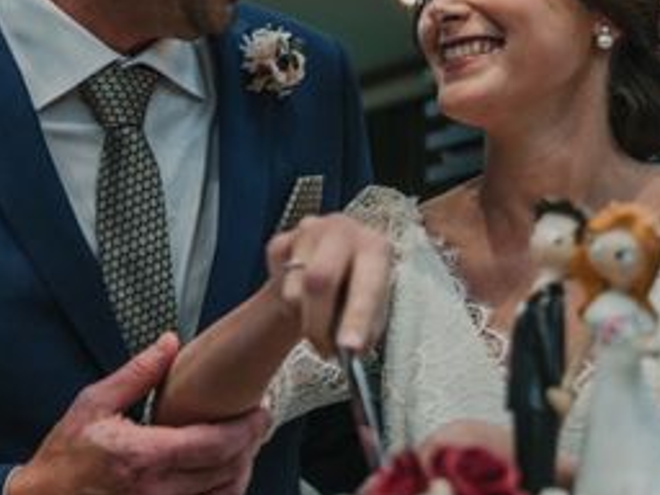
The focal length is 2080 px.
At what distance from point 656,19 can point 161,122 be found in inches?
21.0

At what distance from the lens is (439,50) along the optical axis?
204 cm

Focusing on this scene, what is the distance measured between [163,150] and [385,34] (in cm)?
998

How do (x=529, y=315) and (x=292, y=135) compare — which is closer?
(x=529, y=315)

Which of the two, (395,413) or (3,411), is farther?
(395,413)

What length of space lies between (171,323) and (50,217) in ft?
0.50

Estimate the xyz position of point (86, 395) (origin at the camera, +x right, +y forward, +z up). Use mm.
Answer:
(-181, 1555, -110)

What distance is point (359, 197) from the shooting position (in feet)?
7.40

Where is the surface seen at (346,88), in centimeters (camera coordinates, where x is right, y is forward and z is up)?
(2, 219, 17)

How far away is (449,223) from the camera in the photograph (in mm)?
2274

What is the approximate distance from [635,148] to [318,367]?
1.40 feet

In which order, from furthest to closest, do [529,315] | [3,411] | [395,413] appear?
[395,413] → [3,411] → [529,315]

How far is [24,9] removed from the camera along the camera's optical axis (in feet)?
6.45

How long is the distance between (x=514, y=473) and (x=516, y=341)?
98 mm

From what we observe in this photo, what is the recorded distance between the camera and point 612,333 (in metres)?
1.34

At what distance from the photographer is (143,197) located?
1893 mm

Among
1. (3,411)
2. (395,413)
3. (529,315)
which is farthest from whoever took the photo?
(395,413)

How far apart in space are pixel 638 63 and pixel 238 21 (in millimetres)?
427

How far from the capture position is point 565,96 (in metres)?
2.12

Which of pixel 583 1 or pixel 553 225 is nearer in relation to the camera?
pixel 553 225

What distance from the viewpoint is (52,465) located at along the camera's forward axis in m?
1.57

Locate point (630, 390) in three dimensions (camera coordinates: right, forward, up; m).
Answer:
(0.19, 1.33, -0.09)

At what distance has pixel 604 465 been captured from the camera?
1325mm
